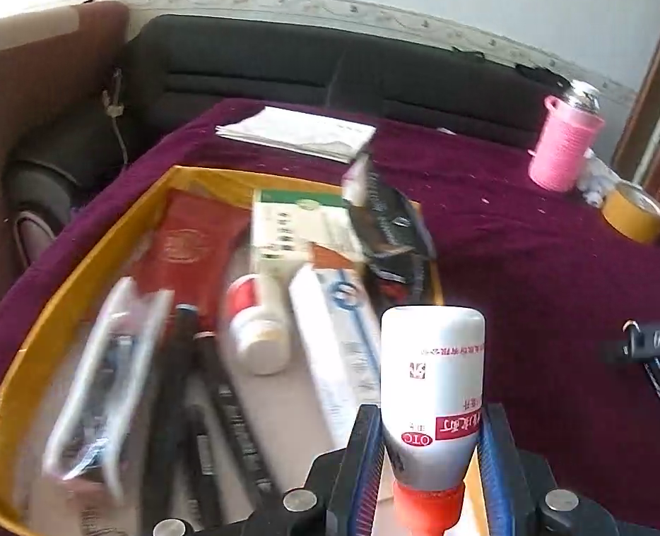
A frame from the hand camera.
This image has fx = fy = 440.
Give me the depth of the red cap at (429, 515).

Around 10.1 centimeters.

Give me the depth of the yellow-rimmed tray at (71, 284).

Around 22.1 centimeters.

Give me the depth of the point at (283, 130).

Around 59.7 centimeters.

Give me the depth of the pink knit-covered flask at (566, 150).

Around 57.8 centimeters.

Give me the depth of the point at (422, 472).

Around 10.1 centimeters.

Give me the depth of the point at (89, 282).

Around 24.2 centimeters.

